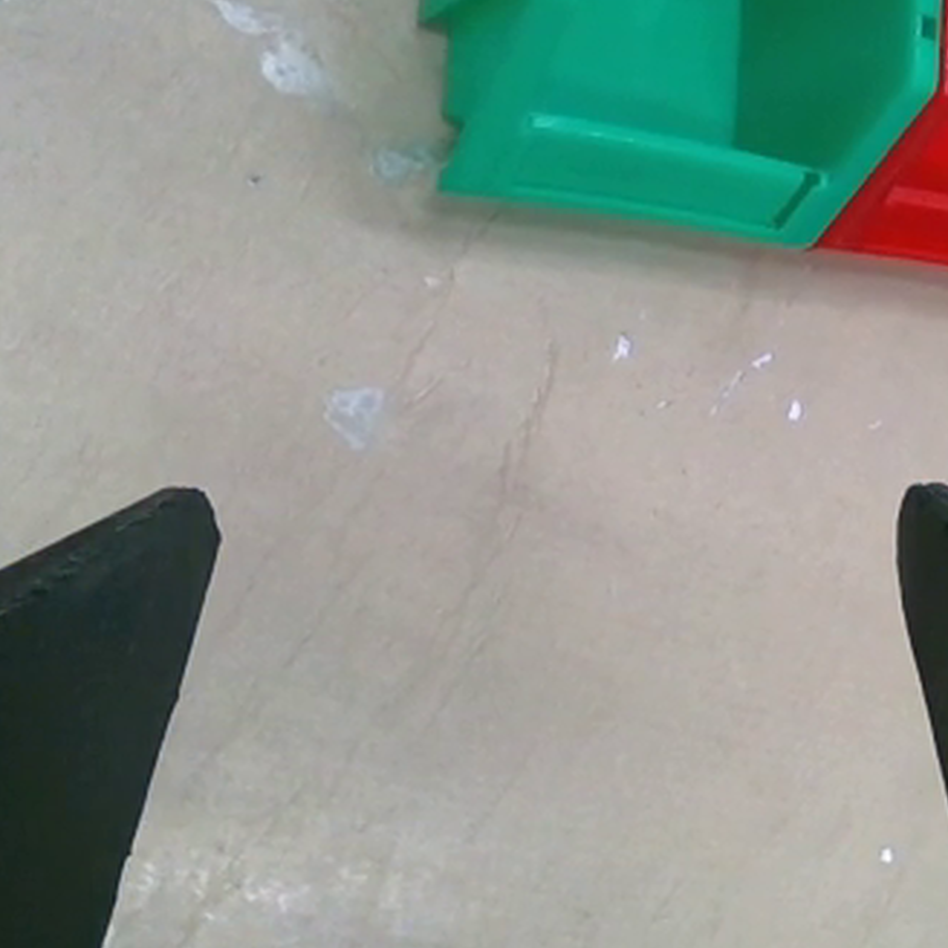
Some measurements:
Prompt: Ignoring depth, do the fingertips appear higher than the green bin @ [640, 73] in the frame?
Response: no

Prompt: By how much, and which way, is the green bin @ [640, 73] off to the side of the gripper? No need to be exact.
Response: 2 cm right

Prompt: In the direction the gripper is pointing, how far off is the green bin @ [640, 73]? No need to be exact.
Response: about 21 cm

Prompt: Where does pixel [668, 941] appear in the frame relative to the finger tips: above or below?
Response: below

